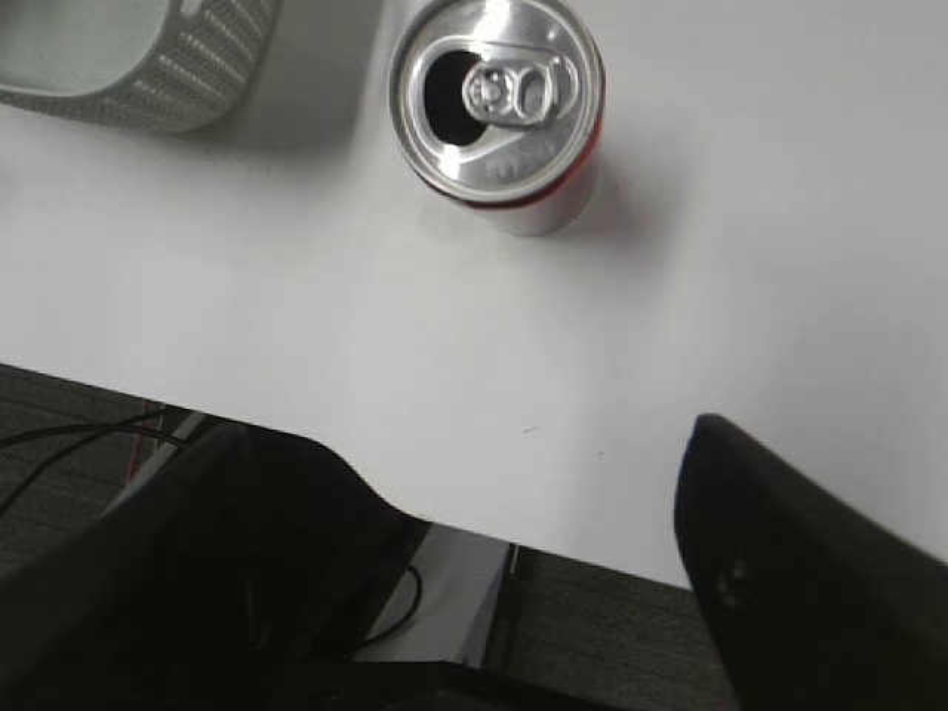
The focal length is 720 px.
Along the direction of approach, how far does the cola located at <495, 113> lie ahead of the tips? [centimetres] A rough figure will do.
I'd say 9 cm.

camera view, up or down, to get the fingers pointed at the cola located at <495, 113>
Up, as the camera sees it.

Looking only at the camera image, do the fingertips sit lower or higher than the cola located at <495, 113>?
In the camera image, the fingertips appear lower than the cola located at <495, 113>.

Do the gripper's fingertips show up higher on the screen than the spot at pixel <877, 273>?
No.

